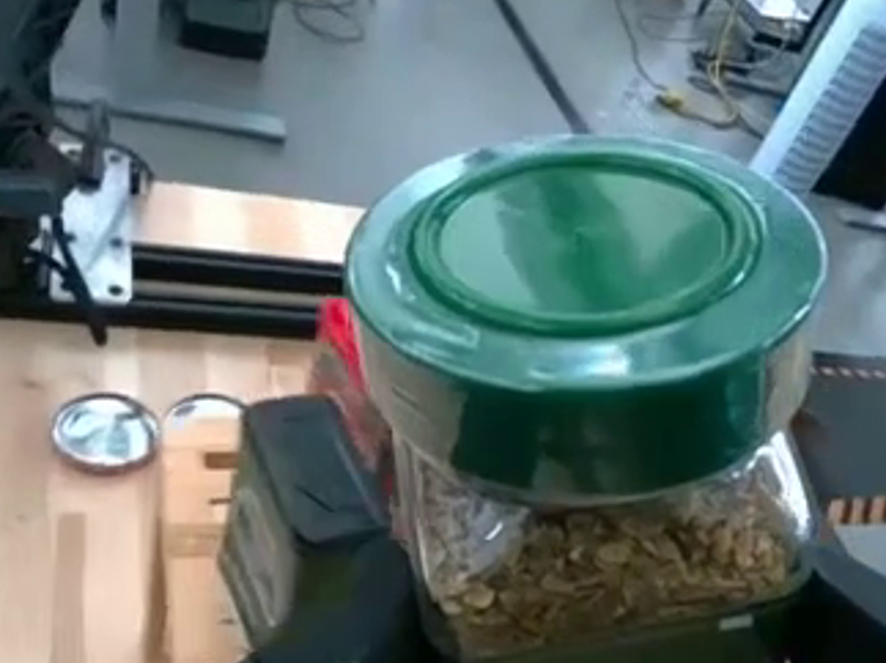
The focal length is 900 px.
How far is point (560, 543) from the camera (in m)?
0.086
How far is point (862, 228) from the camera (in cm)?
307.2
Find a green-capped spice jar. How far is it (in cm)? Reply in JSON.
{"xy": [588, 267], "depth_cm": 8.2}
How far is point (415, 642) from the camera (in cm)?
8.9
